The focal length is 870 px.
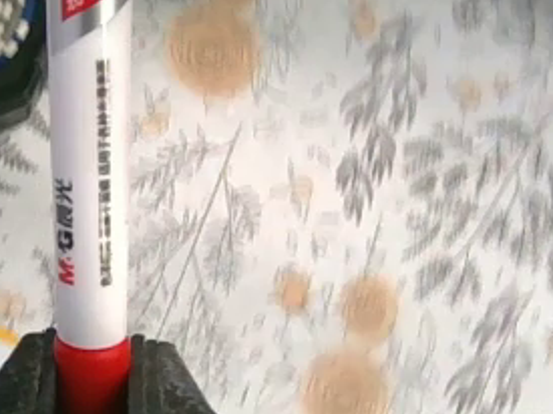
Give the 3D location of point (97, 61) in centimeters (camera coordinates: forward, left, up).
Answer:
(10.2, 2.1, 1.7)

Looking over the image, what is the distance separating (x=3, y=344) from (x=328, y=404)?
15.7 cm

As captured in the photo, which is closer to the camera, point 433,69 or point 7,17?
point 7,17

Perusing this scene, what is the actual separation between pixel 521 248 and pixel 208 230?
6.21 inches

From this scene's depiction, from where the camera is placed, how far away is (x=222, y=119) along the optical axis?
1.343 feet

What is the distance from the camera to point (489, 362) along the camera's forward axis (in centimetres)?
43.5

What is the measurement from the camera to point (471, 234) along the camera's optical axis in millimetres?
442

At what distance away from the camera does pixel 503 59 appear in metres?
0.46

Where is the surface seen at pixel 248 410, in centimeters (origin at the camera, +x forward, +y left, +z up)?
(39.3, 1.4, -9.3)

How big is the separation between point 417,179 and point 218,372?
0.444 ft

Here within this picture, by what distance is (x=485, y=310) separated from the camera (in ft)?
1.44

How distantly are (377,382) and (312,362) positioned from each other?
0.108 feet

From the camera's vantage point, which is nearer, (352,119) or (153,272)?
(153,272)

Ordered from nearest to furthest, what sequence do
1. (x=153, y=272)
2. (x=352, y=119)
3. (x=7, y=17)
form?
1. (x=7, y=17)
2. (x=153, y=272)
3. (x=352, y=119)

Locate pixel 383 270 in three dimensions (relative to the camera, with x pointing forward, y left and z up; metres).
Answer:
(0.424, -0.048, -0.030)

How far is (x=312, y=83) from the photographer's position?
426 mm

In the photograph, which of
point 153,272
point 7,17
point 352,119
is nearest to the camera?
point 7,17

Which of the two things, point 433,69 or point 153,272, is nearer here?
point 153,272

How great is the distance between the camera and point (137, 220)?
38.9 cm

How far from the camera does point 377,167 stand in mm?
431

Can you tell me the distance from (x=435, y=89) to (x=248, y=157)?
10.2 centimetres

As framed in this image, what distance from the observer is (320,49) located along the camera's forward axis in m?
0.43

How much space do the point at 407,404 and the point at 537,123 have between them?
6.15 inches
